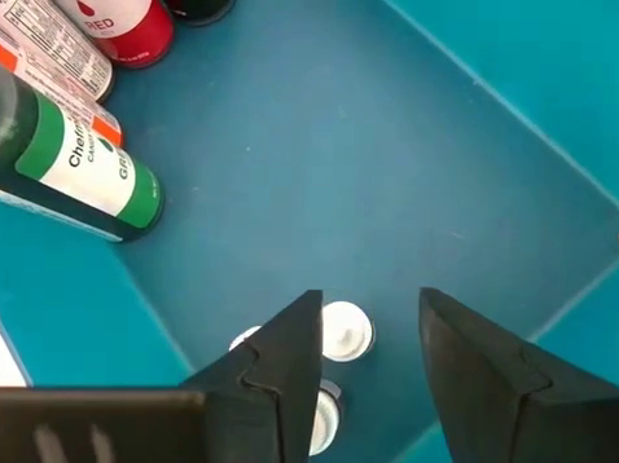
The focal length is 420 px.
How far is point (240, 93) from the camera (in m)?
0.189
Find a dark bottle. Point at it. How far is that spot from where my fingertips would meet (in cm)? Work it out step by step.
Where the fingertips would meet: pixel (374, 310), depth ≈ 11.0 cm
Dark bottle: pixel (5, 146), depth ≈ 10.9 cm
Ahead = object depth − fingertip depth = 10.9 − 11.0 = -0.1 cm
Right of the fingertips ≈ -9.6 cm
Down from the fingertips ≈ -4.3 cm
Total distance = √(ahead² + right² + down²) = √((-0.1)² + (-9.6)² + (-4.3)²) = 10.5 cm
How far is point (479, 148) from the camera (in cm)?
17.0
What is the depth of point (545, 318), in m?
0.151
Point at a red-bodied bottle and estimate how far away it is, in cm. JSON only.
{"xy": [130, 27], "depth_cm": 17.5}
